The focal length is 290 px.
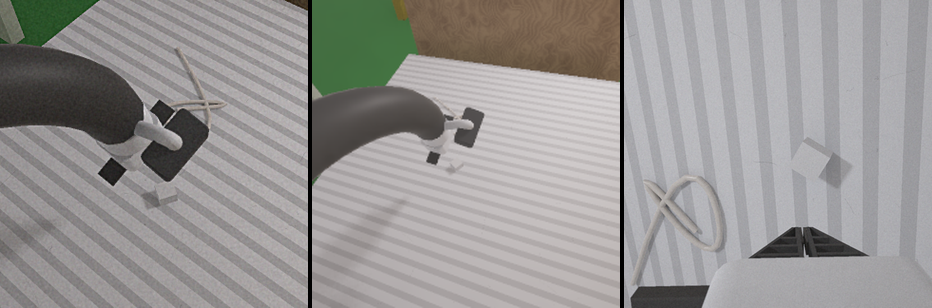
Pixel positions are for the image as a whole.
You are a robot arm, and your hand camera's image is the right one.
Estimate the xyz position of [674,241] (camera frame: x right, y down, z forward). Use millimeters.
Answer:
(-112, 94, 310)

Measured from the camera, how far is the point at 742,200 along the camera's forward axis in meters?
0.270

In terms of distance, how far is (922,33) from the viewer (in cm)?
19.2

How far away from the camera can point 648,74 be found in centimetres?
26.5

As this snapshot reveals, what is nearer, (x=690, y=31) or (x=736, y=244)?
(x=690, y=31)

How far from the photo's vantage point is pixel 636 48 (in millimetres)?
261

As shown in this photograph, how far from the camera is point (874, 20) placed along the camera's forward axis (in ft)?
0.651

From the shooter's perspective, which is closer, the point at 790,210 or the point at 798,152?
the point at 798,152

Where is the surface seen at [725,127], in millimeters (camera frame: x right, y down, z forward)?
(-47, -23, 255)

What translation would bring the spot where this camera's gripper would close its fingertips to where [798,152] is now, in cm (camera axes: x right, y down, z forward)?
(0.4, -3.9, 8.3)

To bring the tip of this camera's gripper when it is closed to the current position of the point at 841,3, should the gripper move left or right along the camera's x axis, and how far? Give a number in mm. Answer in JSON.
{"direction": "right", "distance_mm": 33}

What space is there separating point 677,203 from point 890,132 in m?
0.215

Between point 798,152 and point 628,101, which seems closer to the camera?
point 798,152

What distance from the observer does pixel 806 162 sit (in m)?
0.221

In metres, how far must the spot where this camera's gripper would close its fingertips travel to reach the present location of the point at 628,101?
0.230

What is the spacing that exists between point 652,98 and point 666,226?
13.5cm

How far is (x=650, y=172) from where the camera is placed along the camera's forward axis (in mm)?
295

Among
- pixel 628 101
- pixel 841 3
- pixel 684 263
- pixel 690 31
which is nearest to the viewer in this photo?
pixel 841 3

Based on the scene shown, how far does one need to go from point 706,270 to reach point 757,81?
0.207 m

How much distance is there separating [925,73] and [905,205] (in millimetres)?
100

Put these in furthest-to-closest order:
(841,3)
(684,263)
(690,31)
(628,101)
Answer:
(684,263)
(628,101)
(690,31)
(841,3)

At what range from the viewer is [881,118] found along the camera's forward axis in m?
0.214

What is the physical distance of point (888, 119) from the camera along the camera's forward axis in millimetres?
213

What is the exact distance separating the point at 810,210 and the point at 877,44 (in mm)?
142

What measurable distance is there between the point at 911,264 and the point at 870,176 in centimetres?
16.0

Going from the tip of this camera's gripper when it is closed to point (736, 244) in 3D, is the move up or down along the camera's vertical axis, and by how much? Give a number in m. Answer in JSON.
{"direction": "down", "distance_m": 0.051}

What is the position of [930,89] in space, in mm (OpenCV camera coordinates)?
(106, -45, 199)
